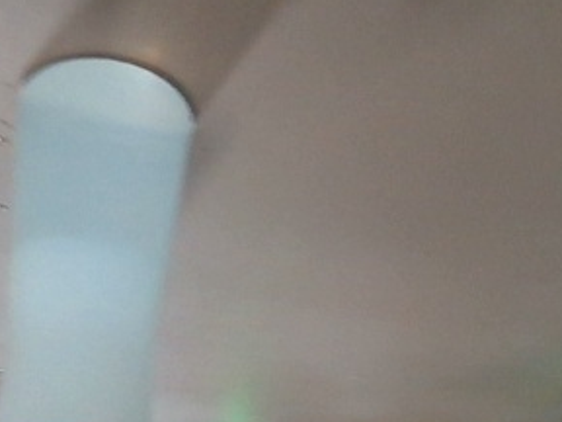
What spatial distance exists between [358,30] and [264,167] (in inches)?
3.80

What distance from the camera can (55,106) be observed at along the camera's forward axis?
0.272 meters

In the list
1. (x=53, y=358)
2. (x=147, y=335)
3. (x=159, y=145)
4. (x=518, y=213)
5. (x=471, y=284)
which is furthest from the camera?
(x=471, y=284)

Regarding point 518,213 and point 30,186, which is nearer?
point 30,186

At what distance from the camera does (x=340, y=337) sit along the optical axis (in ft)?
1.851

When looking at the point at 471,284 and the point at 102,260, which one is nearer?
the point at 102,260

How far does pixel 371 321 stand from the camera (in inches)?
20.97

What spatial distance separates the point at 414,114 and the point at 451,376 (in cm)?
40.1

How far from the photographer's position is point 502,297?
0.495 metres

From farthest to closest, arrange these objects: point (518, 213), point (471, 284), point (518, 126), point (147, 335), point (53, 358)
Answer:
point (471, 284), point (518, 213), point (518, 126), point (147, 335), point (53, 358)

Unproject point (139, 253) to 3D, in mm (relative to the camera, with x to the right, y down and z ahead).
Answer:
(-49, 15, 259)

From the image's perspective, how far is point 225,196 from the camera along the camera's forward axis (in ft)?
1.212

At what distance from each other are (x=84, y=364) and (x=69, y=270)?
3.3cm

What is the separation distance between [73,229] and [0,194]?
0.131 m

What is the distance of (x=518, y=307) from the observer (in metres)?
0.510

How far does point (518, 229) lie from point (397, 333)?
0.174 m

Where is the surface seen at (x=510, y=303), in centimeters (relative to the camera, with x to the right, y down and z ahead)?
(14.7, 6.0, 50.2)

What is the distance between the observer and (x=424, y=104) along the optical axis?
0.305 metres

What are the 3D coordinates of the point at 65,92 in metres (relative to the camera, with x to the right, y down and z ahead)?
(-0.079, -0.043, 0.272)

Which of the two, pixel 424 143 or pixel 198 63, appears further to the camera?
pixel 424 143

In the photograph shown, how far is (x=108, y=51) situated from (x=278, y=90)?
0.219 ft

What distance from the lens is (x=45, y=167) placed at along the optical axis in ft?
0.871

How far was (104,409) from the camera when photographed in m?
0.228
